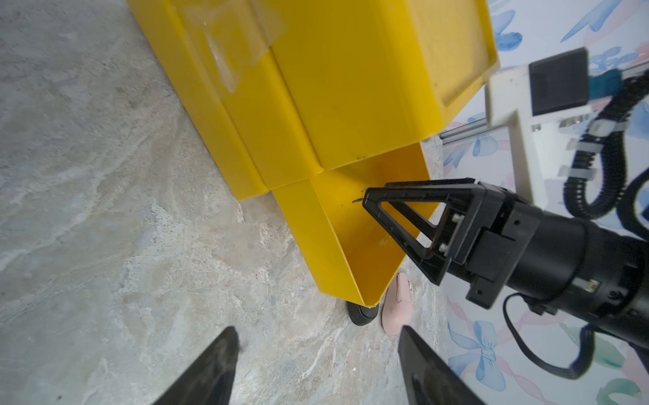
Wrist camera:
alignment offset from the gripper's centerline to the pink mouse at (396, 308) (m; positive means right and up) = +0.14, -0.26
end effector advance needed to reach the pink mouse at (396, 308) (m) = 0.23
